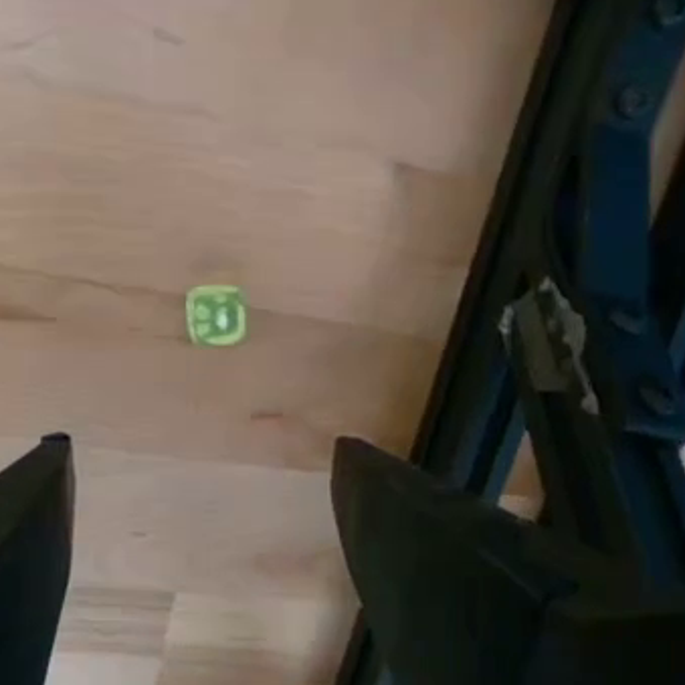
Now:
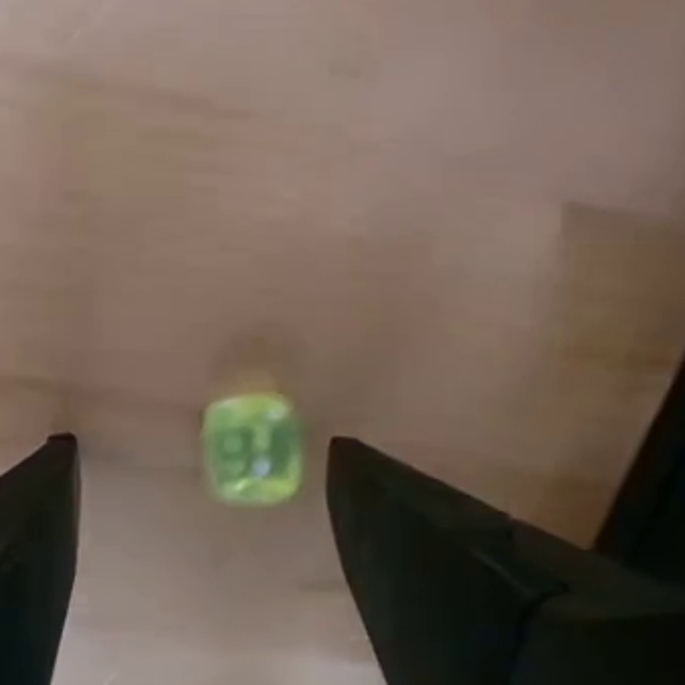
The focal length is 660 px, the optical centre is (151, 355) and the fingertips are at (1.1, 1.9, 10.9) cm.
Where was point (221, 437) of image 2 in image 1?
[197, 310]
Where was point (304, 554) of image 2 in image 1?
[252, 389]
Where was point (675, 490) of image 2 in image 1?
[475, 339]
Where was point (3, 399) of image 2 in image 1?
[63, 291]
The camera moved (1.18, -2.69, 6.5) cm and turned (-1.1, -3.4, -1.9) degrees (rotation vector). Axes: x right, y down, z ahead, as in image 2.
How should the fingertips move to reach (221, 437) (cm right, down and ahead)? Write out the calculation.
In image 1: (197, 310)
Lens distortion: small
Without the rotation = (197, 310) rotated by (1.1, 3.4, 1.9) degrees = (238, 299)
Parallax in y = 299 - 437 = -138 px
Pixels from centre = 299 - 355 = -56 px
Depth = (focal length * move down - pixels from centre * move ahead) / parallax = (660 * (-2.69) - (-56) * 6.5) / (-138) = (-1775.4 - (-364)) / (-138) = -1411.4 / (-138) = 10.2 cm
Right of the camera = (x - centre x) * depth / focal length = (221 - 151) * 10.2 / 660 = 1.1 cm
Down from the camera = (y - centre y) * depth / focal length = (437 - 355) * 10.2 / 660 = 1.3 cm
From the fingertips = (right, down, depth) - fingertips = (1.1, 1.3, 10.2) - (1.1, 1.9, 10.9) = (0.0, -0.6, -0.7) cm
Between the fingers? yes
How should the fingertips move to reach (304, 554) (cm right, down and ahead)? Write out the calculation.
In image 1: (252, 389)
Lens distortion: small
Without the rotation = (252, 389) rotated by (1.1, 3.4, 1.9) degrees = (291, 381)
Parallax in y = 381 - 554 = -173 px
Pixels from centre = 381 - 355 = 26 px
Depth = (focal length * move down - pixels from centre * move ahead) / parallax = (660 * (-2.69) - 26 * 6.5) / (-173) = (-1775.4 - 169) / (-173) = -1944.4 / (-173) = 11.2 cm
Right of the camera = (x - centre x) * depth / focal length = (304 - 151) * 11.2 / 660 = 2.6 cm
Down from the camera = (y - centre y) * depth / focal length = (554 - 355) * 11.2 / 660 = 3.4 cm
From the fingertips = (right, down, depth) - fingertips = (2.6, 3.4, 11.2) - (1.1, 1.9, 10.9) = (1.5, 1.5, 0.3) cm
Between the fingers? maybe
